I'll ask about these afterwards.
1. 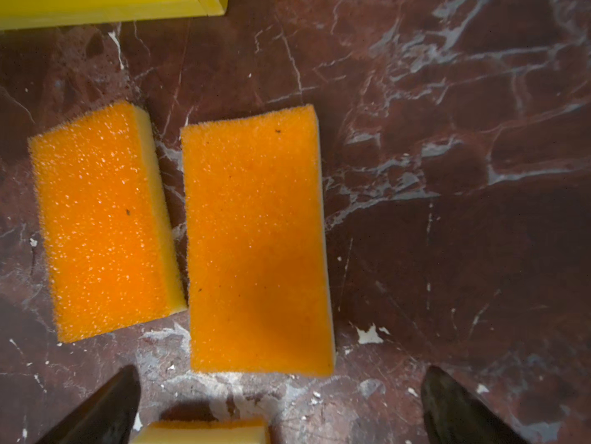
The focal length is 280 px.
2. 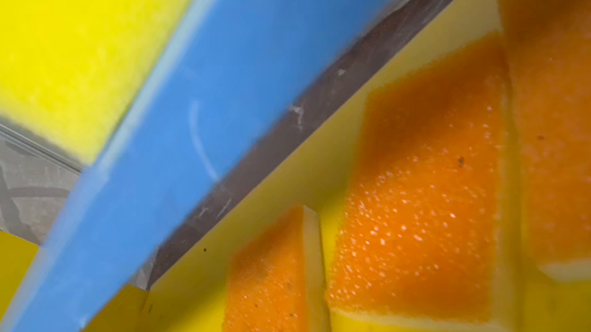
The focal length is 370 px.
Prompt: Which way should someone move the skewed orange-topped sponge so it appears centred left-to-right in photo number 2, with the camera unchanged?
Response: left

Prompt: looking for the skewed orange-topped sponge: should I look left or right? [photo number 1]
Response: left

